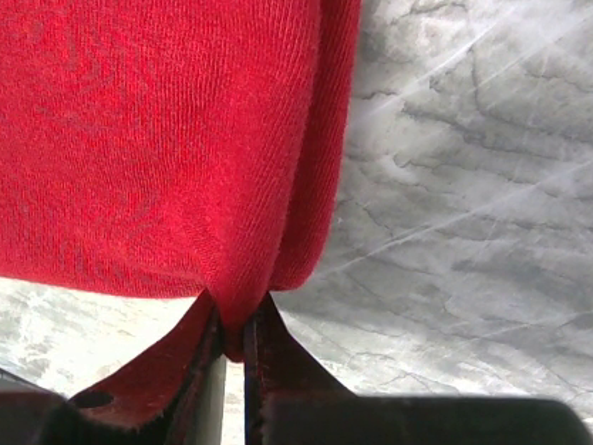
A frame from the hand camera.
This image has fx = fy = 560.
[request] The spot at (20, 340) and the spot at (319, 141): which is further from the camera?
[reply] the spot at (20, 340)
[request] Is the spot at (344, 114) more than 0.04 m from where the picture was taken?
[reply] yep
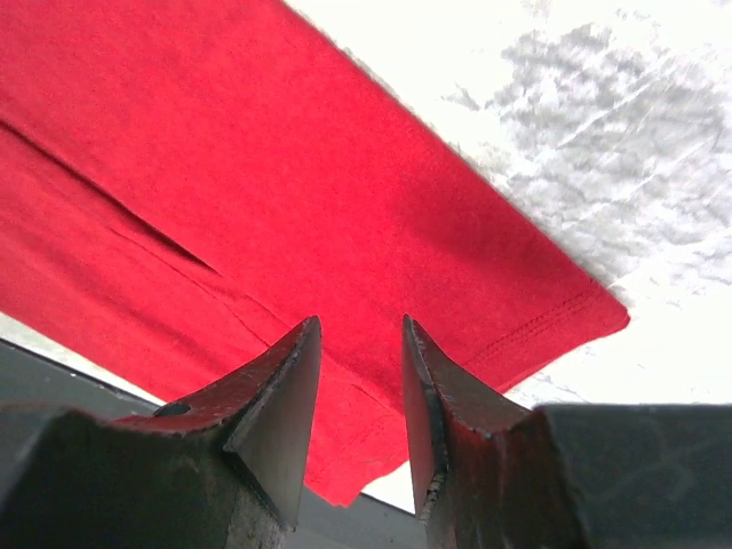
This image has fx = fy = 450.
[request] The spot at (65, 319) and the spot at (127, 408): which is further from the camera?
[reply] the spot at (127, 408)
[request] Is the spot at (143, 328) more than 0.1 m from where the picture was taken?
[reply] yep
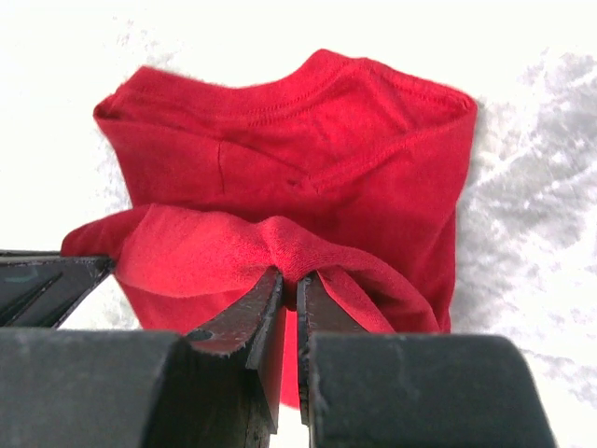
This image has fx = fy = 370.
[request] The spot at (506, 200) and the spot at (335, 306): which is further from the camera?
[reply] the spot at (506, 200)
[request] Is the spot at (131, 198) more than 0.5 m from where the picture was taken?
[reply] nope
